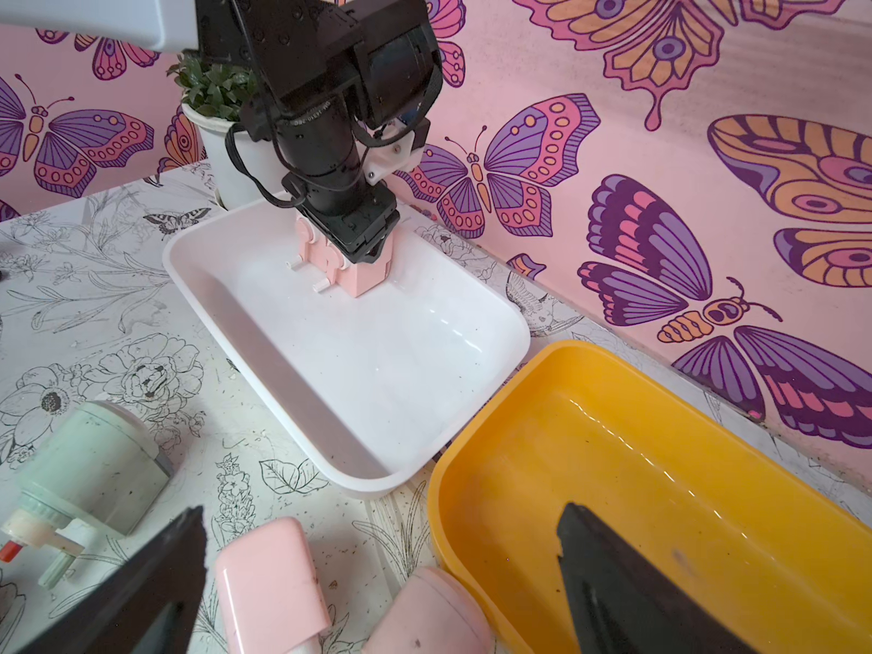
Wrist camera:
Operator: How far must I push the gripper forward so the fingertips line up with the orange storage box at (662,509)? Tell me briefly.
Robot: About 16.5 centimetres along the axis.
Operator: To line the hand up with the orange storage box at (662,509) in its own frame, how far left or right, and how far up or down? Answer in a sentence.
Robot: It's 24.9 centimetres to the right and 20.1 centimetres down.
